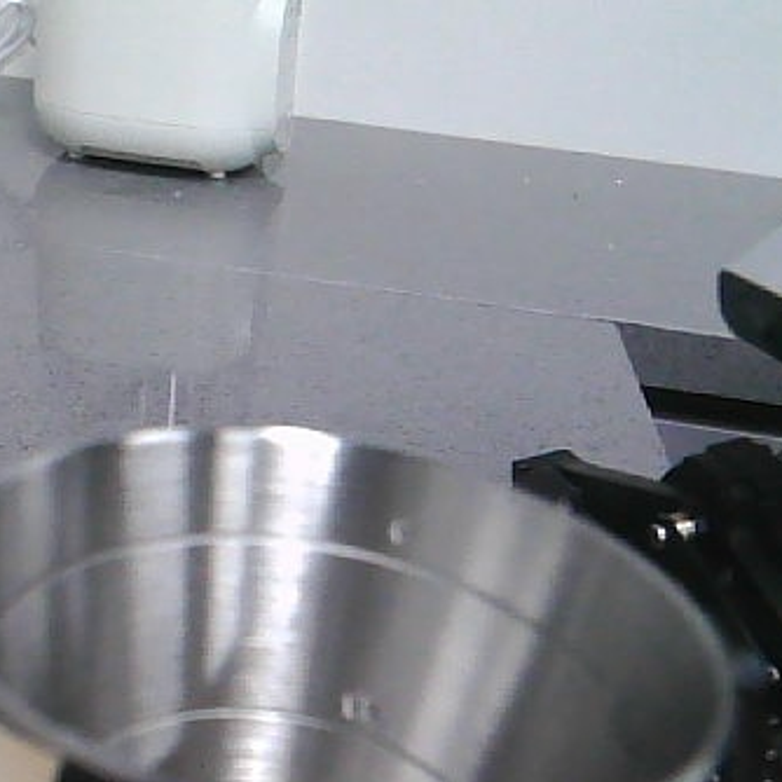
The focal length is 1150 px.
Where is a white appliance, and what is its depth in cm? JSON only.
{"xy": [183, 83], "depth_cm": 89.1}
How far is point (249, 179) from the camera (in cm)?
97.2
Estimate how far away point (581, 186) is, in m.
1.087
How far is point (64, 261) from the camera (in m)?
0.720
